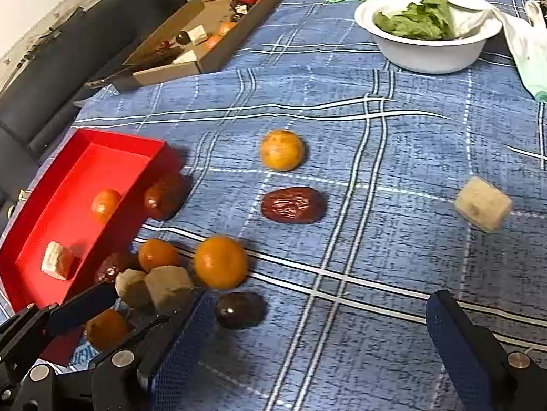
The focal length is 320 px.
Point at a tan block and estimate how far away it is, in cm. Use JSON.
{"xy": [480, 201], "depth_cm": 18.0}
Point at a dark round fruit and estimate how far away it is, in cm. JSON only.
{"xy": [240, 308], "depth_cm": 18.4}
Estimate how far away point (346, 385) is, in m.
0.161
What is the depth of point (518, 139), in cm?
22.4
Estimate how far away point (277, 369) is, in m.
0.175
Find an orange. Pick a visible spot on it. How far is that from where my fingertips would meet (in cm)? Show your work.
Where the fingertips would meet: pixel (321, 294), depth ≈ 12.9 cm
Orange: pixel (220, 258), depth ≈ 19.5 cm
Ahead = object depth - fingertip depth = 19.5 - 12.9 = 6.6 cm
Right of the fingertips ≈ -6.3 cm
Down from the fingertips ≈ -0.3 cm
Total distance = sqrt(ahead^2 + right^2 + down^2) = sqrt(6.6^2 + (-6.3)^2 + (-0.3)^2) = 9.1 cm
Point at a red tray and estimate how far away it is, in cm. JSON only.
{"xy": [94, 161], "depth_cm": 35.7}
